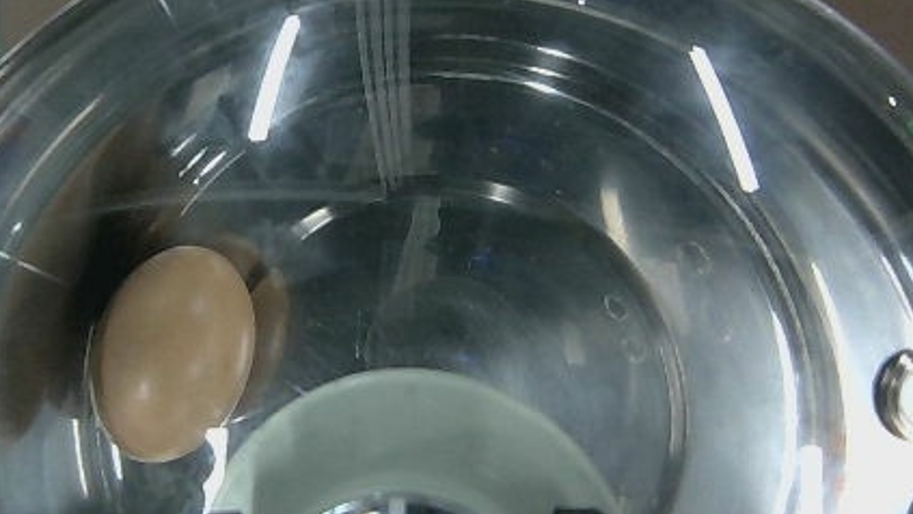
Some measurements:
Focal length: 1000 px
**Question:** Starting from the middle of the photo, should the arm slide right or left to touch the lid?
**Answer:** Left

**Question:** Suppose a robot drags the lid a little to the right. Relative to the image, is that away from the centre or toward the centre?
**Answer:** Toward the centre

